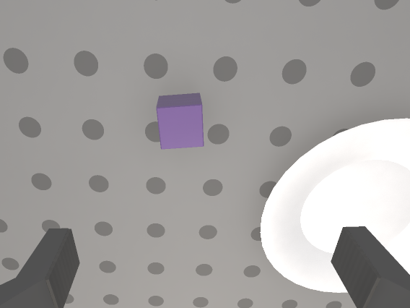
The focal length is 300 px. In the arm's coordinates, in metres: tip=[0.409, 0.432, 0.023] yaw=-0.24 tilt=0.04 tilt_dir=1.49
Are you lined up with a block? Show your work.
Block: at (181, 120)
Where the gripper would land: (194, 136)
Gap right in the picture ≈ -0.010 m
Gap up in the picture ≈ 0.011 m
Picture right, in the arm's axes = (cos(yaw), sin(yaw)) = (cos(-0.24), sin(-0.24)) = (0.971, -0.238)
Picture up, in the arm's axes = (-sin(yaw), cos(yaw)) = (0.238, 0.971)
Move = gap right × picture right + gap up × picture up = -0.010 × (0.971, -0.238) + 0.011 × (0.238, 0.971) = (-0.007, 0.013) m
Target = tip + move = (0.409, 0.432) + (-0.007, 0.013) = (0.402, 0.445) m
Length of the move = √((-0.007)² + 0.013²) = 0.015 m
Lined up (within 0.02 m)? 0.015 < 0.02, so yes
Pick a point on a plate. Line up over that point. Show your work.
Plate: at (338, 198)
Where the gripper would land: (194, 136)
Gap right in the picture ≈ 0.135 m
Gap up in the picture ≈ -0.074 m
Picture right, in the arm's axes = (cos(yaw), sin(yaw)) = (cos(-0.24), sin(-0.24)) = (0.971, -0.238)
Picture up, in the arm's axes = (-sin(yaw), cos(yaw)) = (0.238, 0.971)
Move = gap right × picture right + gap up × picture up = 0.135 × (0.971, -0.238) + (-0.074) × (0.238, 0.971) = (0.113, -0.104) m
Target = tip + move = (0.409, 0.432) + (0.113, -0.104) = (0.522, 0.328) m
Length of the move = √(0.113² + (-0.104)²) = 0.154 m
Lined up already (within 0.02 m)? 0.154 ≥ 0.02, so no
